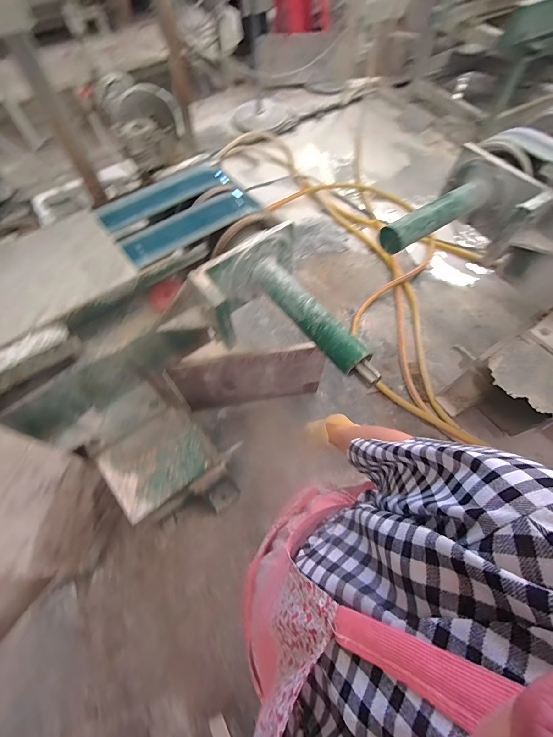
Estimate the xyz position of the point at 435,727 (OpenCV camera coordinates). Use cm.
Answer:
(7.1, 16.0, 14.0)

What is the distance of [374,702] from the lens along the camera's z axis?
0.167 metres

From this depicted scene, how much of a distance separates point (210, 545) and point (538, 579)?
1239mm

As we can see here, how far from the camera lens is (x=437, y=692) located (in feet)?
0.477

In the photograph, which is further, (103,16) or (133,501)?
(103,16)

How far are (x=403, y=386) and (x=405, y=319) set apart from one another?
0.385m

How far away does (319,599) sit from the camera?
0.220m

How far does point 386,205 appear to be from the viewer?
2139 millimetres

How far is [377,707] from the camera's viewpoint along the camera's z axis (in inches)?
6.48

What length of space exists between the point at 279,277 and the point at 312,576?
763 millimetres

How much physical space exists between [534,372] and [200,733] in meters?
1.543

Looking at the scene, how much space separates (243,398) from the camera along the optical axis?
1326mm

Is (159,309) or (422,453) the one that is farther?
(159,309)

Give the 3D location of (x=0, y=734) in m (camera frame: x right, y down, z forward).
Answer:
(-0.824, 1.096, 0.941)

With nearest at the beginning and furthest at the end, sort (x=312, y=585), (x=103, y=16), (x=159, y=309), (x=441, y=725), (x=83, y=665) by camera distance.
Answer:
(x=441, y=725) → (x=312, y=585) → (x=159, y=309) → (x=83, y=665) → (x=103, y=16)

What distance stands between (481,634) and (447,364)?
155.0 cm

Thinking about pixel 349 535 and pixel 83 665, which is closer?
pixel 349 535

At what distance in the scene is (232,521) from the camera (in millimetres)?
1198

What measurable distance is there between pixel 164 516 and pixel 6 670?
63.2 centimetres

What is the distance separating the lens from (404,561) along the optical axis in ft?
0.610

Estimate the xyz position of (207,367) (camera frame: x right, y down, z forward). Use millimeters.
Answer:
(-237, -2, 1080)

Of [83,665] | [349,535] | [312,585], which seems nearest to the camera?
[312,585]

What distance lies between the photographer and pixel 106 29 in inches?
61.64
